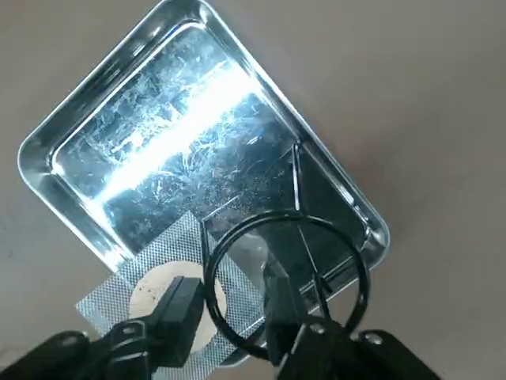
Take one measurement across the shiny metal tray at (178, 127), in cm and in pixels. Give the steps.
Physical size: about 20.6 cm
Opposite edges: (108, 265), (295, 111)
Size in the image = sqrt((295 - 108)^2 + (265 - 111)^2) = 242 px
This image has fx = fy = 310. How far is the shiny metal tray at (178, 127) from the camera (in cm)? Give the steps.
Distance from the camera = focal length * physical size / size in the image = 310 * 20.6 / 242 = 26.4 cm
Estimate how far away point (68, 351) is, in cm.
8.4
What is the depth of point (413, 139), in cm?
25.3
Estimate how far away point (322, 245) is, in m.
0.27
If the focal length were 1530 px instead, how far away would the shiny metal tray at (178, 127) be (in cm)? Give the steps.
Distance from the camera = focal length * physical size / size in the image = 1530 * 20.6 / 242 = 130.2 cm
